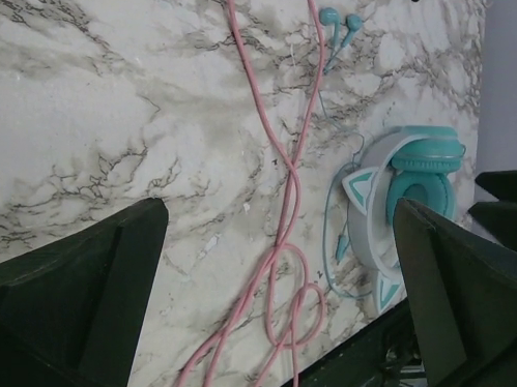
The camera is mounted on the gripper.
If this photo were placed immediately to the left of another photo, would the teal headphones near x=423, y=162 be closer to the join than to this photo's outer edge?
Yes.
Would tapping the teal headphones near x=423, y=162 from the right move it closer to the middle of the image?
Yes.
